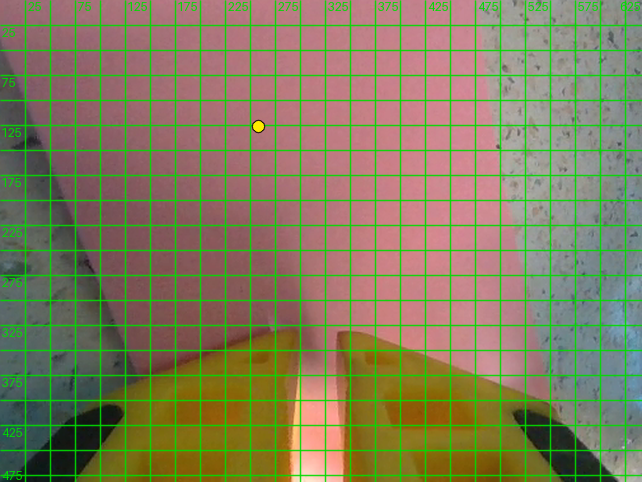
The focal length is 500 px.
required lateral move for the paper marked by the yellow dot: Left
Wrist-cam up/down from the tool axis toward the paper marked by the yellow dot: Up
